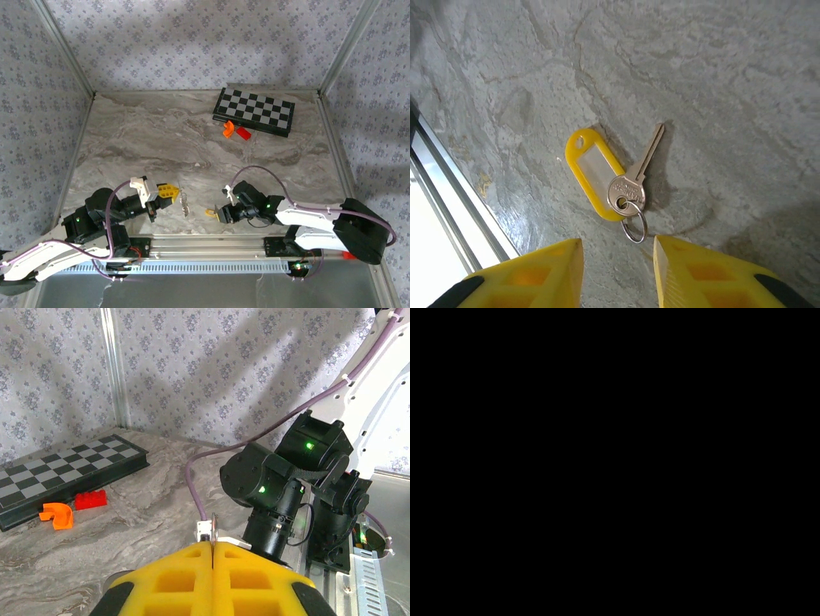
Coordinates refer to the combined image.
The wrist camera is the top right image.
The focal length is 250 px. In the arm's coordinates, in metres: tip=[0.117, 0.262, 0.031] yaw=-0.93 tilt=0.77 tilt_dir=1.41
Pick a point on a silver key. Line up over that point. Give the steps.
Silver key: pixel (635, 180)
Where the gripper would land: (641, 238)
Error right in the image ≈ -0.001 m
Error up in the image ≈ 0.026 m
Image right, in the arm's axes = (cos(yaw), sin(yaw)) = (cos(-0.93), sin(-0.93)) = (0.598, -0.802)
Image up, in the arm's axes = (-sin(yaw), cos(yaw)) = (0.802, 0.598)
Move = error right × image right + error up × image up = -0.001 × (0.598, -0.802) + 0.026 × (0.802, 0.598) = (0.020, 0.016) m
Target = tip + move = (0.117, 0.262) + (0.020, 0.016) = (0.137, 0.278) m
Length of the move = √(0.020² + 0.016²) = 0.026 m
Lined up before the move (within 0.02 m)? 0.026 ≥ 0.02, so no
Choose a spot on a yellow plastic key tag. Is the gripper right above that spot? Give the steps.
Yellow plastic key tag: pixel (593, 172)
Where the gripper would land: (641, 238)
Error right in the image ≈ -0.024 m
Error up in the image ≈ 0.029 m
Image right, in the arm's axes = (cos(yaw), sin(yaw)) = (cos(-0.93), sin(-0.93)) = (0.598, -0.802)
Image up, in the arm's axes = (-sin(yaw), cos(yaw)) = (0.802, 0.598)
Move = error right × image right + error up × image up = -0.024 × (0.598, -0.802) + 0.029 × (0.802, 0.598) = (0.009, 0.037) m
Target = tip + move = (0.117, 0.262) + (0.009, 0.037) = (0.126, 0.299) m
Length of the move = √(0.009² + 0.037²) = 0.038 m
Lined up (within 0.02 m)? 0.038 ≥ 0.02, so no
